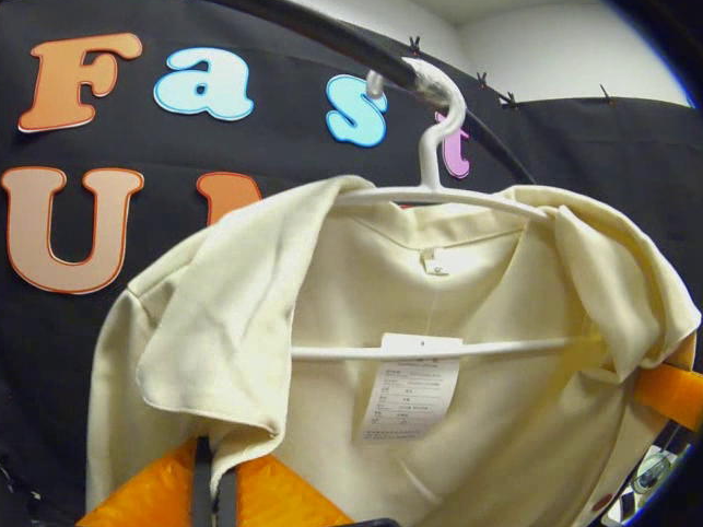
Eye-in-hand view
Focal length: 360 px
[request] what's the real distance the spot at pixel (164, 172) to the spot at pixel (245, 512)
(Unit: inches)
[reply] About 29.5 in
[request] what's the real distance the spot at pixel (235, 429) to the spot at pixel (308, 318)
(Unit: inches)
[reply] About 3.0 in
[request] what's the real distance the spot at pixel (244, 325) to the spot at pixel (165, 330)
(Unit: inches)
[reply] About 1.2 in
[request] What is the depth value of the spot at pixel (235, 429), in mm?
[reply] About 112 mm
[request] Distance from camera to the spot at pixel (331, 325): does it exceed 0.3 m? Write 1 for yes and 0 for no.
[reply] 0
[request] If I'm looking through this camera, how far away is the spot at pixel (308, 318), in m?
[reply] About 0.175 m
